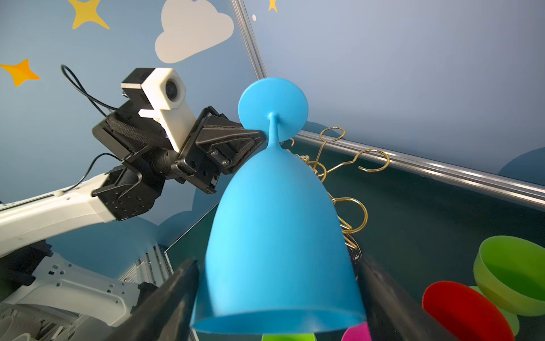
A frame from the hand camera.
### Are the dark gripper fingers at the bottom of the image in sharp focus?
No, they are blurred.

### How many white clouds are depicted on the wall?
There is one white cloud on the wall.

### I need the actual distance from the point at x=57, y=174 to the blue goblet located at x=277, y=236, not the on-screen one. In metres, please.
0.787

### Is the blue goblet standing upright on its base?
No, it is upside down.

### Quick one: the point at x=257, y=278 or the point at x=283, y=112, which is farther out from the camera?
point at x=283, y=112

### For the blue goblet located at x=277, y=236 and the point at x=451, y=218, which is farther from the camera?
point at x=451, y=218

